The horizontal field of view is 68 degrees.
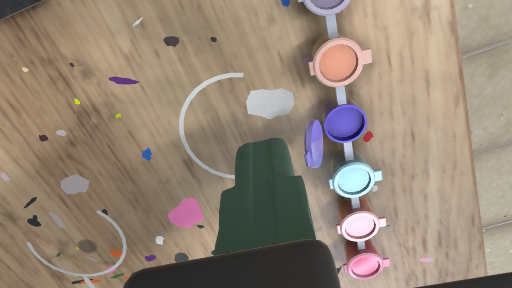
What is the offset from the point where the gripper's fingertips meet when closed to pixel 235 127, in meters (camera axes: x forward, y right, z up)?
(0.034, -0.015, 0.019)

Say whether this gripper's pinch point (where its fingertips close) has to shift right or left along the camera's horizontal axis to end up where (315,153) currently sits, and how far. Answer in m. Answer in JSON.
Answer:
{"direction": "right", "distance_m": 0.021}

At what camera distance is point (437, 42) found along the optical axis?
17.2 cm

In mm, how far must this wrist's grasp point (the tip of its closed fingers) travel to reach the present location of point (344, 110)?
47

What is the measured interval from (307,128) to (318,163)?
1.8cm

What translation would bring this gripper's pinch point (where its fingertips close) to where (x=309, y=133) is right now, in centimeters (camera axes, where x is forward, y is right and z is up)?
(-0.1, 1.7, 1.5)

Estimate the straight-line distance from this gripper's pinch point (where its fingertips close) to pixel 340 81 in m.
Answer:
0.048

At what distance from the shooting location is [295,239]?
9.8 centimetres

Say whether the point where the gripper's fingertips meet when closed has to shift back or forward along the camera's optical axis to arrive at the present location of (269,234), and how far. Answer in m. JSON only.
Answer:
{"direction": "back", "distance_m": 0.054}

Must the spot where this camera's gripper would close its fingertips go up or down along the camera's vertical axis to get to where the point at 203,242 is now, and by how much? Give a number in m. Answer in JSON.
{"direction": "down", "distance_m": 0.050}

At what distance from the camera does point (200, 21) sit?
0.547 ft

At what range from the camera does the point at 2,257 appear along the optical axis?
0.236 meters

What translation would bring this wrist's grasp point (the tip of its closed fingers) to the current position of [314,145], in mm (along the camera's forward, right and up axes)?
(3, 20, 10)

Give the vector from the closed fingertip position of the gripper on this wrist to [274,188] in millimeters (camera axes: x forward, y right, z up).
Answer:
(-38, 1, -4)

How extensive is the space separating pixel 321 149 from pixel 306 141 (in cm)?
1.8

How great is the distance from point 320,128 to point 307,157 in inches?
0.87

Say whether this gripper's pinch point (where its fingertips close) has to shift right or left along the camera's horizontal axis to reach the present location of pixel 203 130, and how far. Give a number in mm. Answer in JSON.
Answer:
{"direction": "left", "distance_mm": 31}

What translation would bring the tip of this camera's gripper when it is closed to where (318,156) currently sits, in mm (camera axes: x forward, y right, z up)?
(9, 23, 5)

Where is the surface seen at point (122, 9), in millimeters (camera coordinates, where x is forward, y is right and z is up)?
(164, -58, 58)

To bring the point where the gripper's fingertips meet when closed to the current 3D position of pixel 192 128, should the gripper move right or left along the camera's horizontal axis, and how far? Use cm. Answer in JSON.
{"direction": "left", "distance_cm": 3.7}
